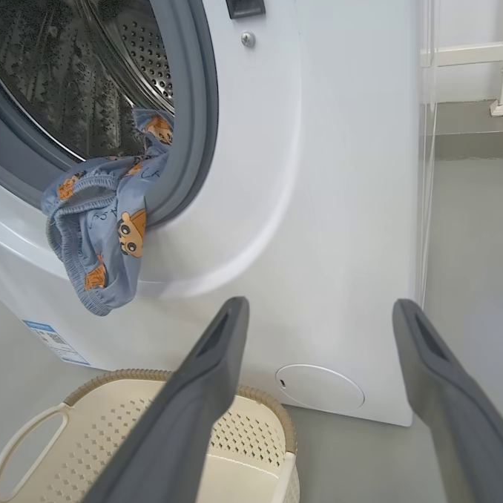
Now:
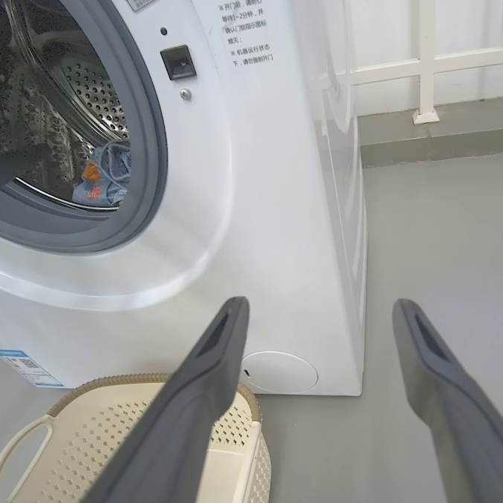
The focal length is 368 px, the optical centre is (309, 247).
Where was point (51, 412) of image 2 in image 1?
[68, 401]
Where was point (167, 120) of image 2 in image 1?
[221, 73]
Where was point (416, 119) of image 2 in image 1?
[494, 110]
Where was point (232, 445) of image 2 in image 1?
[266, 463]
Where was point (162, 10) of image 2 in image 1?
out of view
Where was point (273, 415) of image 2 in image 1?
[307, 432]
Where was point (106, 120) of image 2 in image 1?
[159, 86]
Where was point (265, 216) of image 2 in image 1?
[332, 206]
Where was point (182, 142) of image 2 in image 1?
[238, 103]
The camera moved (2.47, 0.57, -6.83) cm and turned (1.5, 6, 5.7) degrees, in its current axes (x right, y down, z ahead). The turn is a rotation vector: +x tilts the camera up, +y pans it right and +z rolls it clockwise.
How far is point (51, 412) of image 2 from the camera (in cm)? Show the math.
Match in image 1: (68, 401)
Lens distortion: too large to triangulate
Depth by eye ≈ 42.4 cm
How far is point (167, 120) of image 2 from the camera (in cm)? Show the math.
Match in image 1: (221, 73)
Lens distortion: small
Corrected for the turn = (221, 73) rotated by (-1.5, -6, -5.7) degrees = (163, 91)
Parallax in y = 91 − 120 = -29 px
Pixels from centre = 91 − 247 = -156 px
Depth = (focal length × move down − pixels from centre × move ahead) ÷ parallax = (368 × 0.57 − (-156) × (-6.83)) ÷ (-29) = (209.76 − 1065.48) ÷ (-29) = -855.72 ÷ (-29) = 29.5 cm
